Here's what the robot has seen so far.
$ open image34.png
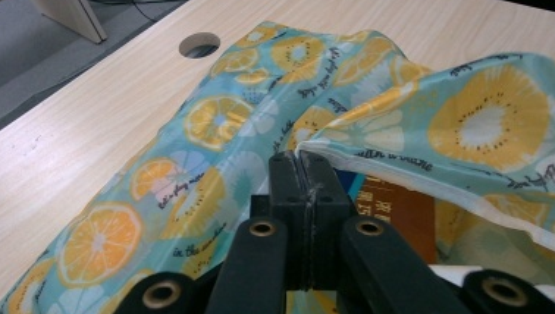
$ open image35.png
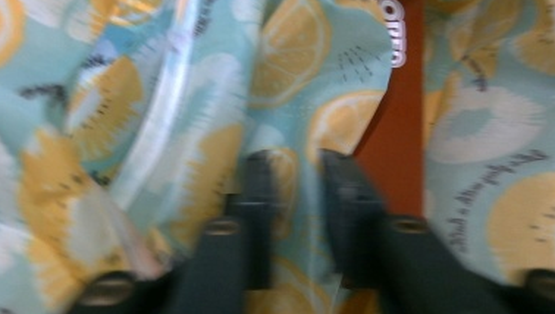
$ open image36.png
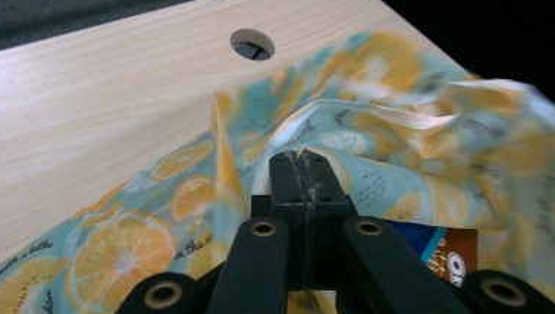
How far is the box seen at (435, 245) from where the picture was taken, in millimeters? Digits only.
211
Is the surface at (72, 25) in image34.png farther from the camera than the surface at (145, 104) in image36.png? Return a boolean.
true
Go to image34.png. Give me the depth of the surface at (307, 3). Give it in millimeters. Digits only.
410
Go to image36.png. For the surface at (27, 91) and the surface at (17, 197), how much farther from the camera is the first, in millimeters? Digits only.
39
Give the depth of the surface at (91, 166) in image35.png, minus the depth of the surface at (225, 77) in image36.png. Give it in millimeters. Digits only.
-202
